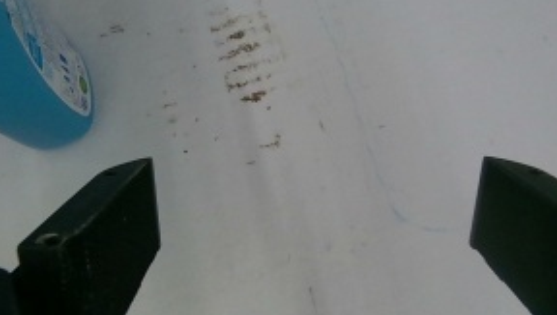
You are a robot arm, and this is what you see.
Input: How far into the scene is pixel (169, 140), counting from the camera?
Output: Measured from the camera, pixel (169, 140) is 26.5 cm away.
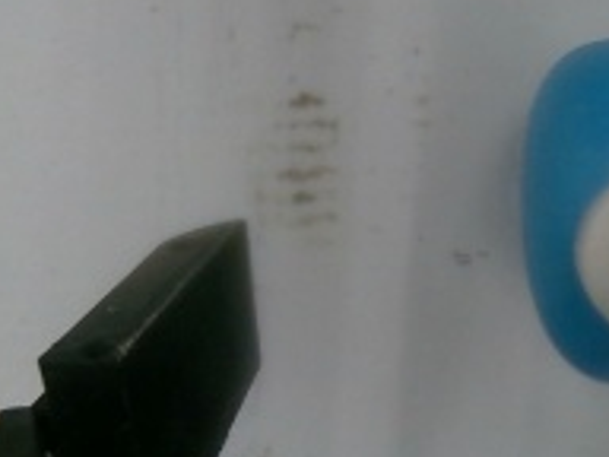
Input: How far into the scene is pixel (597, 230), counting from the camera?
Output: Measured from the camera, pixel (597, 230) is 12.3 cm away.
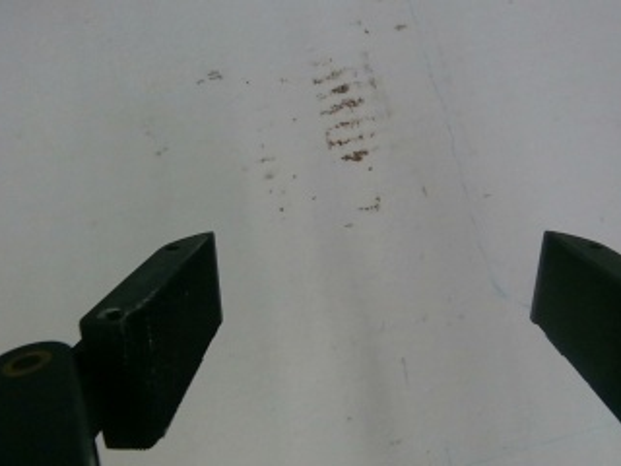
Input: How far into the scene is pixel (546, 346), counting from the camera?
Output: Measured from the camera, pixel (546, 346) is 24.0 cm away.
